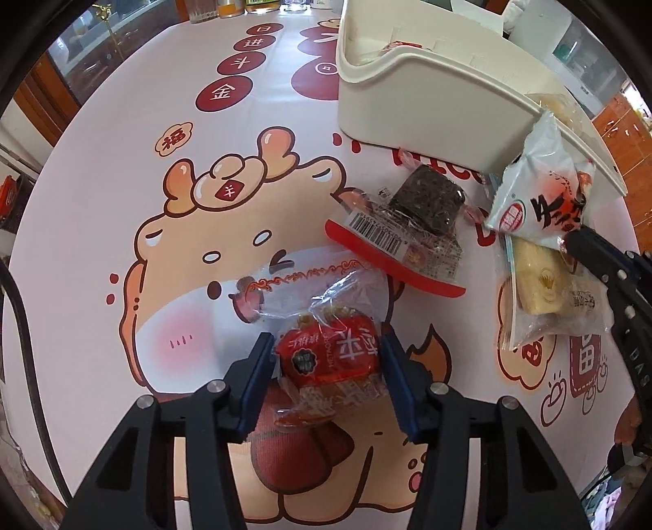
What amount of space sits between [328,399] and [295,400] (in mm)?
16

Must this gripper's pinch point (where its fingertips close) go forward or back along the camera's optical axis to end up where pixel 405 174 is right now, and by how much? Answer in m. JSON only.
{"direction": "forward", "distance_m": 0.028}

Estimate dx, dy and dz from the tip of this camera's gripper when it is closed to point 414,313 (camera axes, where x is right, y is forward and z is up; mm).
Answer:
(51, 4, 14)

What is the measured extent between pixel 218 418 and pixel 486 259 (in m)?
0.176

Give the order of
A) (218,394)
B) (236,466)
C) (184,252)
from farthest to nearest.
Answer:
(184,252), (236,466), (218,394)

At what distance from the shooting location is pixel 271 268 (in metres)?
0.136

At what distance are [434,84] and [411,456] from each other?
210mm

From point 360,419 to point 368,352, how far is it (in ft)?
0.164

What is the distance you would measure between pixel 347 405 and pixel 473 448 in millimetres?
109

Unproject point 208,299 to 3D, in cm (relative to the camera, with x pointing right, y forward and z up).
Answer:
(-6.4, 12.9, -1.3)

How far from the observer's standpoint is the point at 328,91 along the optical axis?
0.179m

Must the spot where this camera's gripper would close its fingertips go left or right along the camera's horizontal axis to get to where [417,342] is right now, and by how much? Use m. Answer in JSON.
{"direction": "right", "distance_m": 0.053}

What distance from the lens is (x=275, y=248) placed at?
139 millimetres

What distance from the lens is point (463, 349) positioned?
5.17 inches

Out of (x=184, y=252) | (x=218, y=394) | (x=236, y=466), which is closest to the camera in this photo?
(x=218, y=394)

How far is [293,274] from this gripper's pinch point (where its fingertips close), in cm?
4.0

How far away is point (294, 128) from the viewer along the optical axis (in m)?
0.163

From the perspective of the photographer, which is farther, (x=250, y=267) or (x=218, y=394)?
(x=250, y=267)

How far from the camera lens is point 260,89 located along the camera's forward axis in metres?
0.176

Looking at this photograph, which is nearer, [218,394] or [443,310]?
[218,394]

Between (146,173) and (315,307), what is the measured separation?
0.166 m

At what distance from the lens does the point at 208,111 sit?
0.166 m

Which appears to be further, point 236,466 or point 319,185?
point 319,185

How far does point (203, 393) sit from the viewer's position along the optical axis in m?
0.069

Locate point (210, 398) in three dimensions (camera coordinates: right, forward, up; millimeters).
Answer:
(-36, 67, -39)

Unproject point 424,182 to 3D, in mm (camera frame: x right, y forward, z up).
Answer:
(61, 137, 57)

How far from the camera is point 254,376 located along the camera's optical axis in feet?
0.274
